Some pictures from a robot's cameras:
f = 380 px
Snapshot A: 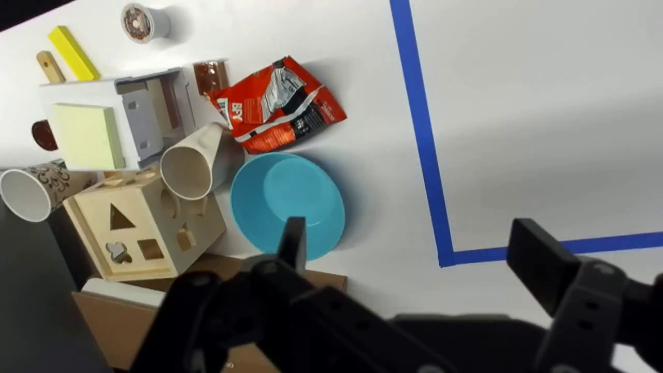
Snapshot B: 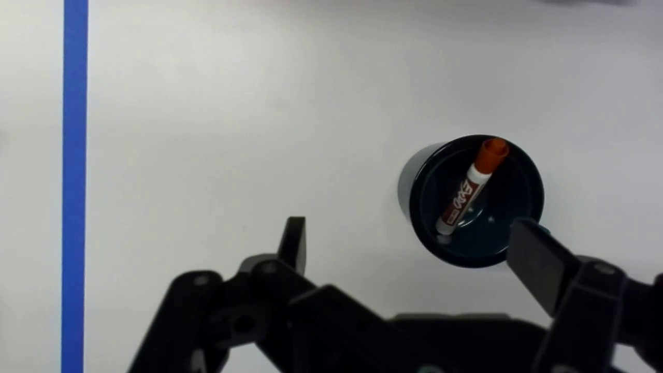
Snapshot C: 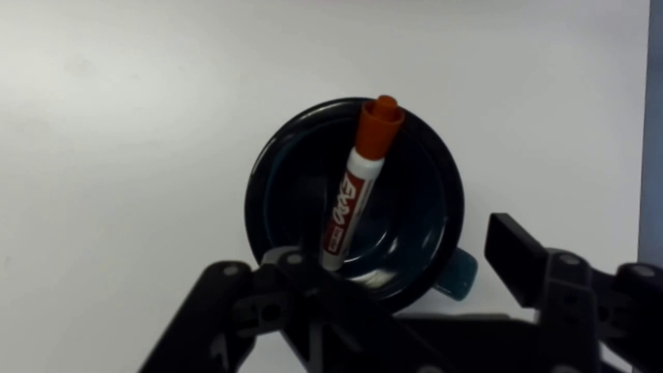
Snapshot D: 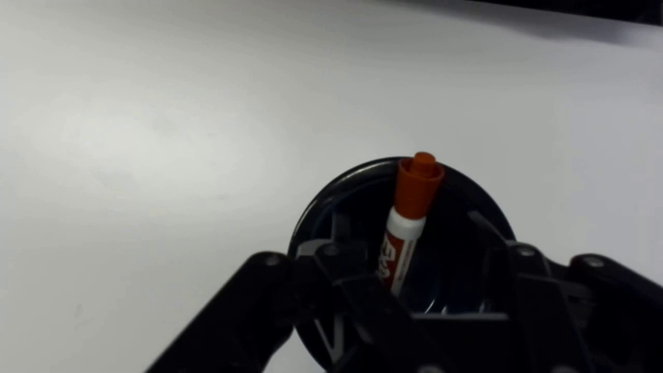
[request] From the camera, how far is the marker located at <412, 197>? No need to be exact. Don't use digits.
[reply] one hundred sixty-one millimetres
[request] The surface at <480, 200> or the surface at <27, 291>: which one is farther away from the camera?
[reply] the surface at <27, 291>
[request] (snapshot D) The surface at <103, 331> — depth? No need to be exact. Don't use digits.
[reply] two hundred forty-two millimetres
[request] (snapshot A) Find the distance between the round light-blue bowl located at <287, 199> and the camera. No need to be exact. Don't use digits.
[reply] six hundred twelve millimetres
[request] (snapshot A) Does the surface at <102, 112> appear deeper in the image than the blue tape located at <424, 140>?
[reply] no
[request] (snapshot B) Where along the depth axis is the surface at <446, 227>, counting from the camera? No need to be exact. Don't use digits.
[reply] three hundred forty-seven millimetres
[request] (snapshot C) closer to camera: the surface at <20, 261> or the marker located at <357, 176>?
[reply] the marker located at <357, 176>
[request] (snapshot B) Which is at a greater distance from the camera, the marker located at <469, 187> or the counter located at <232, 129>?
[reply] the counter
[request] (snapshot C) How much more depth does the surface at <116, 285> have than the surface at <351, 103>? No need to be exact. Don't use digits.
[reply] seventy millimetres
